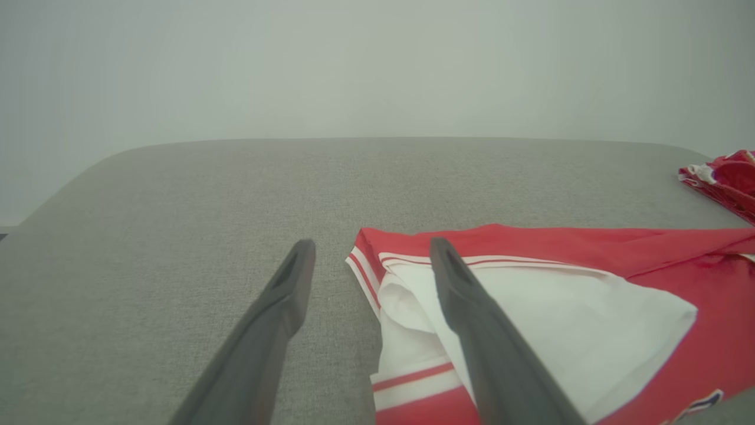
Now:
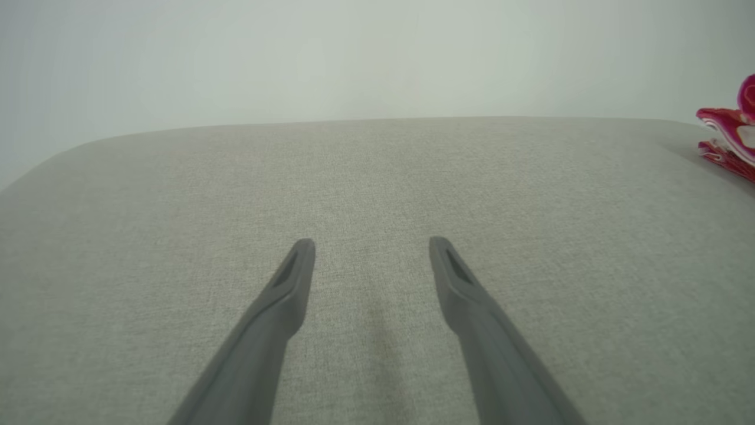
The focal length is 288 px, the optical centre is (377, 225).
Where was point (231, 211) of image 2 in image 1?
[261, 215]
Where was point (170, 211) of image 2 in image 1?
[211, 213]
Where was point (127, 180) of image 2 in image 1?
[174, 185]
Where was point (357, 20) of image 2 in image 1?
[372, 49]
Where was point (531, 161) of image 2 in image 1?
[518, 182]
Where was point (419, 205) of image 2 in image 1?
[416, 216]
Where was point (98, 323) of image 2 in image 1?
[161, 297]
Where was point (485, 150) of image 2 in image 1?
[478, 171]
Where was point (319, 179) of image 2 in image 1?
[334, 191]
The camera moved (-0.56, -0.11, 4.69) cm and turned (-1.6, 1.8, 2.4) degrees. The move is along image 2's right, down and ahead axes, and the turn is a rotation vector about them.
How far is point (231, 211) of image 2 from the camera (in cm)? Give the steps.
In image 1: (261, 215)
Lens distortion: small
Without the rotation = (261, 215) rotated by (1.6, -1.8, -2.4) degrees = (250, 212)
Shift in x = 250 − 231 = 19 px
Pixels from centre = 250 − 377 = -127 px
Depth = (focal length × move right − pixels from centre × move ahead) ÷ shift = (288 × (-0.56) − (-127) × 4.69) ÷ 19 = (-161.28 − (-595.63)) ÷ 19 = 434.35 ÷ 19 = 22.9 cm
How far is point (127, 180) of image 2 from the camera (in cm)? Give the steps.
In image 1: (174, 185)
Lens distortion: too large to triangulate
Depth ≈ 25.3 cm
